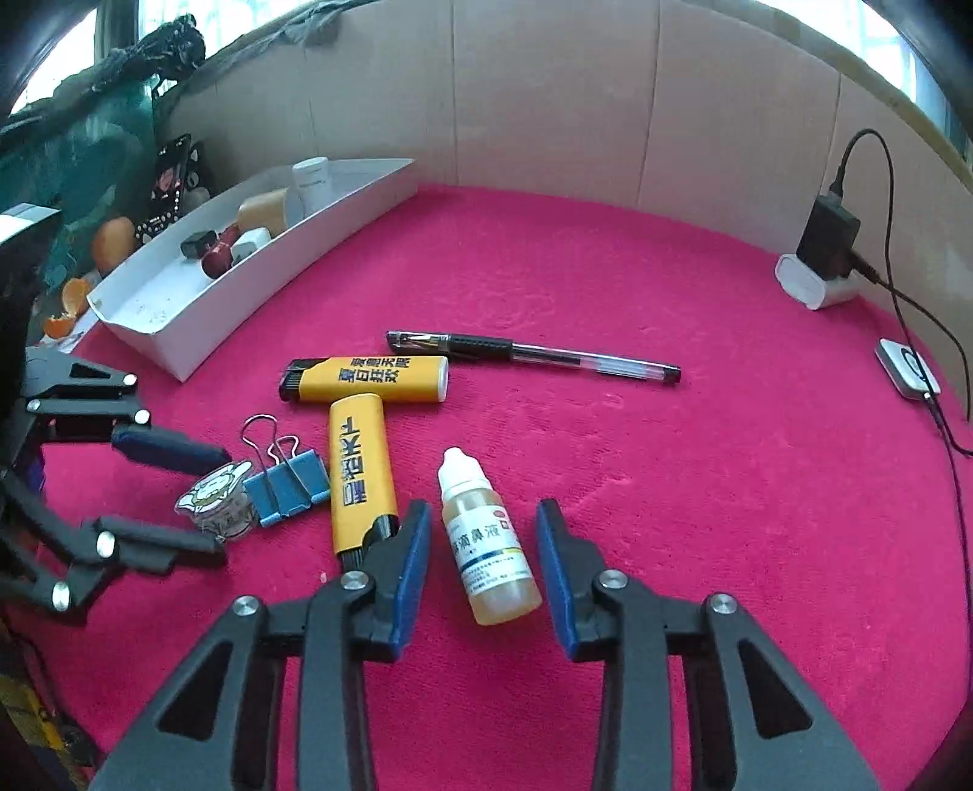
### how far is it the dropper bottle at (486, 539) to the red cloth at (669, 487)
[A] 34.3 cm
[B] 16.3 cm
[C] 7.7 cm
C

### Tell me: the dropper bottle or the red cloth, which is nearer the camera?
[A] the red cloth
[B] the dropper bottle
B

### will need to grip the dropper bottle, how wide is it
1.9 cm

